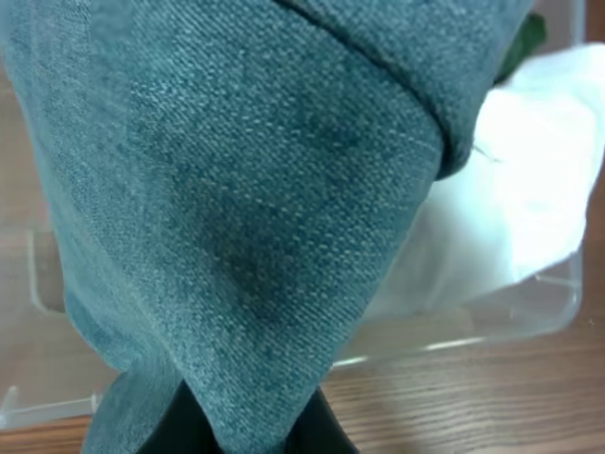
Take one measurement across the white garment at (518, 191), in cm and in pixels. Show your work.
Physical size ≈ 17.5 cm
Endpoints: (457, 304), (599, 44)
Size in the image = √((599 − 457)² + (304 − 44)²) = 296 px
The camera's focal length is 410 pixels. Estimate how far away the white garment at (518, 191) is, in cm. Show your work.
Depth = focal length × physical size / size in the image = 410 × 17.5 / 296 = 24.2 cm
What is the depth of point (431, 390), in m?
0.41
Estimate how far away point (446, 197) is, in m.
0.25
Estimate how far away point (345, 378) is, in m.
0.38
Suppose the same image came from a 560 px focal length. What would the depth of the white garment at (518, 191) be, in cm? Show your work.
Depth = focal length × physical size / size in the image = 560 × 17.5 / 296 = 33.1 cm
